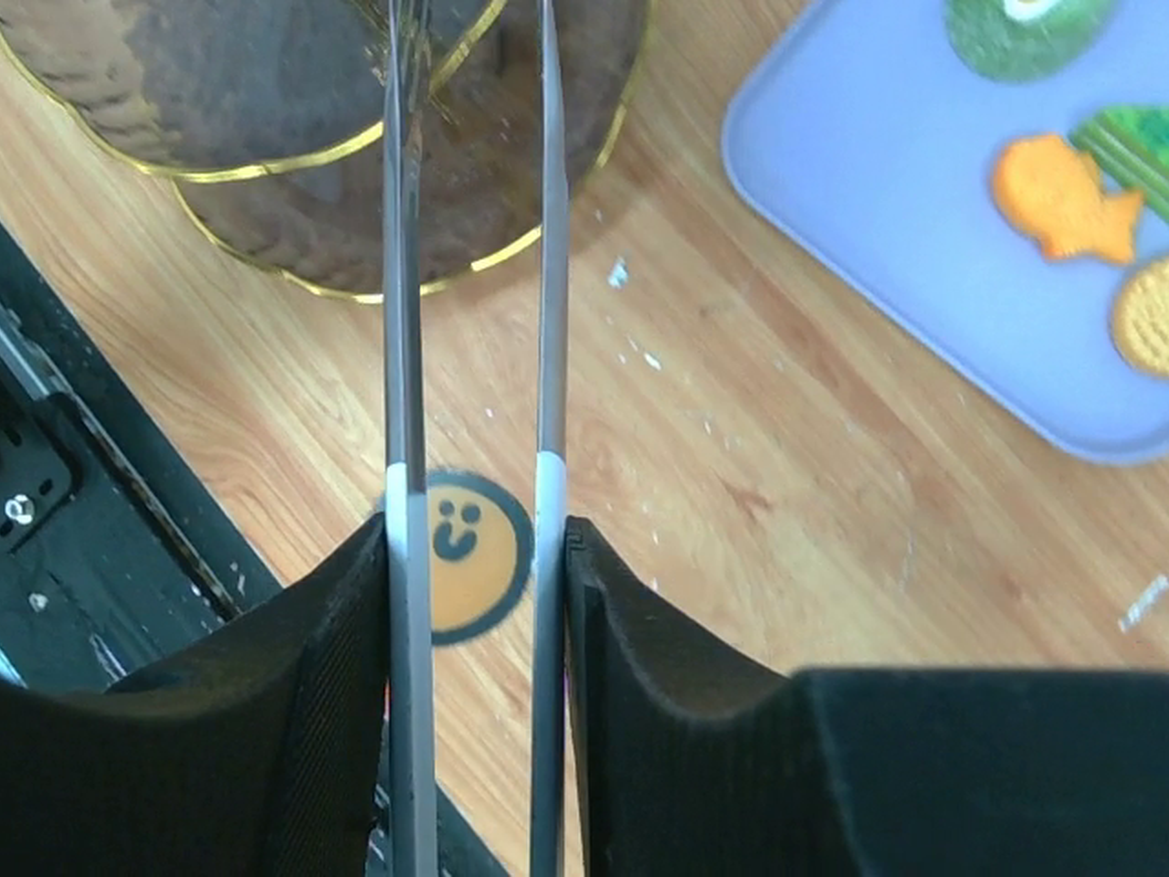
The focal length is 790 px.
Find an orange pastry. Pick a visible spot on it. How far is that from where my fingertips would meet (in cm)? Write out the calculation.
Where the fingertips would meet: at (483, 537), depth ≈ 14.9 cm
Orange pastry: at (1056, 205), depth ≈ 30.0 cm
Forward = object depth − fingertip depth = 30.0 − 14.9 = 15.1 cm
Right of the fingertips ≈ 21.5 cm
Down from the fingertips ≈ -10.8 cm
Total distance = √(forward² + right² + down²) = √(15.1² + 21.5² + (-10.8)²) = 28.4 cm
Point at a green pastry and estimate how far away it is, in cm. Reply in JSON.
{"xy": [1020, 37], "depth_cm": 29.5}
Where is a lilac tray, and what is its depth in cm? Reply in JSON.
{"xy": [868, 128], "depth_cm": 32.7}
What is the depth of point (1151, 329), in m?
0.298
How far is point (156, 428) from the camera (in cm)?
41.5
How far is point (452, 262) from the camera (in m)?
0.336
